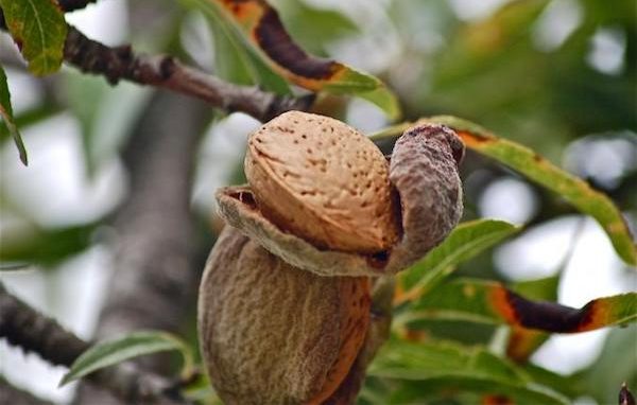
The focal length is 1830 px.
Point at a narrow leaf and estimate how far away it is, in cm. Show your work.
Pixel: (539, 175)
Edges: (399, 124), (635, 247)
Size in the image = √((635 - 399)² + (247 - 124)²) = 266 px
Real size ≈ 5.2 cm
Distance = focal length · real size / size in the image = 1830 · 5.2 / 266 = 35.8 cm
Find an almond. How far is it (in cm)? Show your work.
Pixel: (323, 182)
Edges: (256, 130), (396, 240)
Size in the image = √((396 - 256)² + (240 - 130)²) = 178 px
Real size ≈ 2.9 cm
Distance = focal length · real size / size in the image = 1830 · 2.9 / 178 = 29.8 cm
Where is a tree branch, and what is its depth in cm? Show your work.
Pixel: (174, 76)
Edges: (64, 49), (306, 108)
Size in the image = √((306 - 64)² + (108 - 49)²) = 249 px
Real size ≈ 4.8 cm
Distance = focal length · real size / size in the image = 1830 · 4.8 / 249 = 35.3 cm
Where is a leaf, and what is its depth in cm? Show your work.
Pixel: (125, 352)
Edges: (63, 376), (181, 339)
Size in the image = √((181 - 63)² + (376 - 339)²) = 124 px
Real size ≈ 2.5 cm
Distance = focal length · real size / size in the image = 1830 · 2.5 / 124 = 36.9 cm
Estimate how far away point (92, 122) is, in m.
0.48
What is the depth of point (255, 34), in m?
0.36
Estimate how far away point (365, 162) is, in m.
0.30
